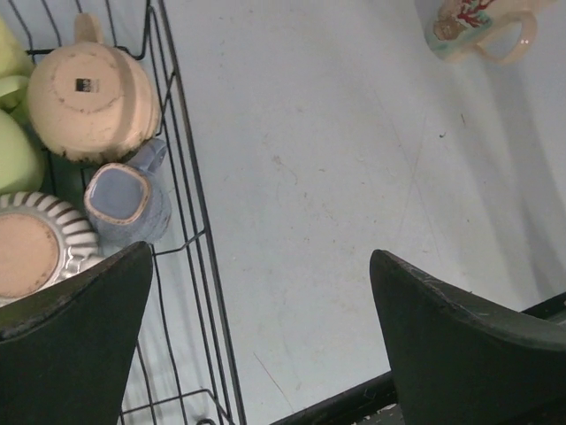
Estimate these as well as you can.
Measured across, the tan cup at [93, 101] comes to 95 millimeters.
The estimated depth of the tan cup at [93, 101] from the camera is 281 millimeters.
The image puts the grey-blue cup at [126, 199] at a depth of 276 millimeters.
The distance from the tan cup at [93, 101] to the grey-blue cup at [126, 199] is 78 millimeters.
